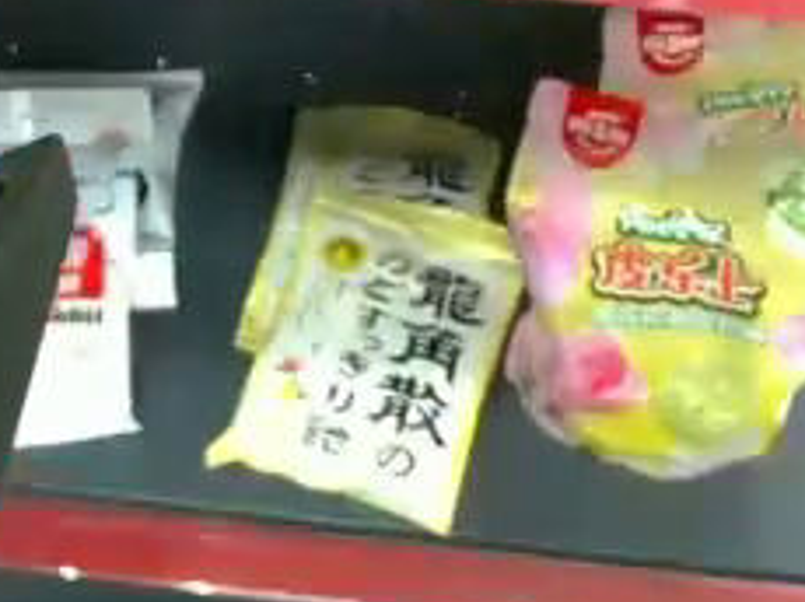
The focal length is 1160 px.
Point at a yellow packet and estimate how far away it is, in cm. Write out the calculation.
Position in the image: (372, 372)
Edges: (282, 322), (487, 383)
Apparent size = sqrt((487 - 282)**2 + (383 - 322)**2) = 214 px
Actual size ~ 11.6 cm
Distance = focal length * actual size / apparent size = 1160 * 11.6 / 214 = 62.9 cm
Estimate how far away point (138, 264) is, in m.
0.643
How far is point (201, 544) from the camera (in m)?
0.595
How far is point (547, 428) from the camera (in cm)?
62.8
